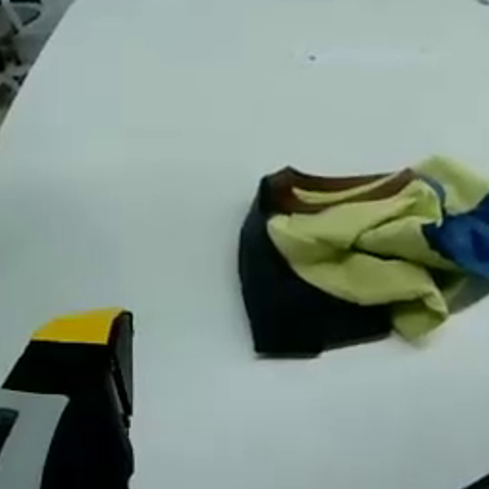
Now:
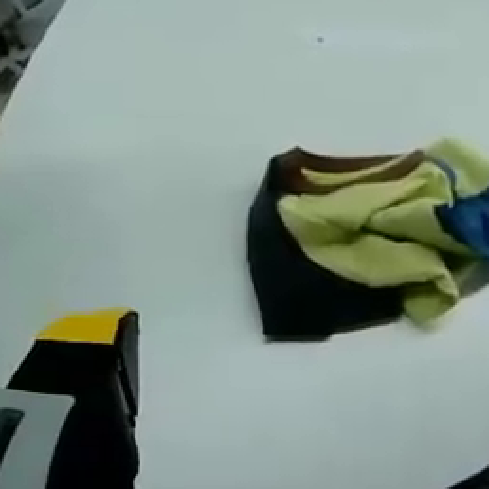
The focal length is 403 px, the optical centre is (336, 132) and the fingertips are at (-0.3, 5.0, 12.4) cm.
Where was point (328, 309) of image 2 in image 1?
[319, 327]
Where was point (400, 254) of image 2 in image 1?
[389, 273]
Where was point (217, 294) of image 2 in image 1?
[208, 312]
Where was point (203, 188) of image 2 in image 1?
[195, 207]
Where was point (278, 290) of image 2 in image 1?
[268, 307]
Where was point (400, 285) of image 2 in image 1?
[390, 303]
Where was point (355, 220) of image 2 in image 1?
[345, 239]
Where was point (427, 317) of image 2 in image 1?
[417, 333]
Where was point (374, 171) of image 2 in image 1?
[363, 190]
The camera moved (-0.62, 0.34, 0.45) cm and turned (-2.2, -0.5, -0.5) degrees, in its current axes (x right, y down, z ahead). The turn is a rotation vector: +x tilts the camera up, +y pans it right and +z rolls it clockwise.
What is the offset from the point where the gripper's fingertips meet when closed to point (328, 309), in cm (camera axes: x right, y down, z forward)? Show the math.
Same point in image 1: (319, 327)
Lens distortion: too large to triangulate
Estimated depth ≈ 27.5 cm
Right of the camera ≈ -0.6 cm
Down from the camera ≈ 13.0 cm
From the fingertips = (right, down, depth) − fingertips = (-0.6, 13.0, 27.5) − (-0.3, 5.0, 12.4) = (-0.3, 8.0, 15.1) cm
If I closed now, would that point be between the fingertips? no
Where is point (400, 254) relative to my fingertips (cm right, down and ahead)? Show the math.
Same point in image 1: (389, 273)
Lens distortion: small
Without the rotation = (389, 273) rotated by (2.2, 0.5, 0.5) degrees = (391, 256)
Parallax in x = 391 − 400 = -9 px, too small to triangulate
Estimated depth ≈ 28.8 cm
Right of the camera ≈ 4.8 cm
Down from the camera ≈ 9.1 cm
From the fingertips = (right, down, depth) − fingertips = (4.8, 9.1, 28.8) − (-0.3, 5.0, 12.4) = (5.1, 4.1, 16.4) cm
If I closed now, would that point be between the fingertips? no
